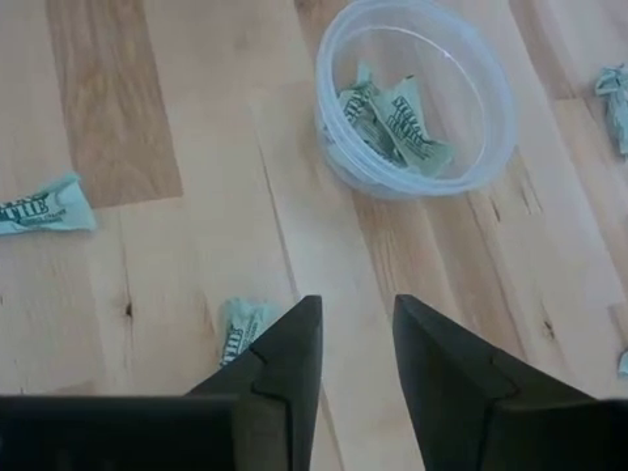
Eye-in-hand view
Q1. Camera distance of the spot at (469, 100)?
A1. 23.7cm

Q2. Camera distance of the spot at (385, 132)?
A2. 22.7cm

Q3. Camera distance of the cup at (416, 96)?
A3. 23.0cm

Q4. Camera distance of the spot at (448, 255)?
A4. 24.6cm

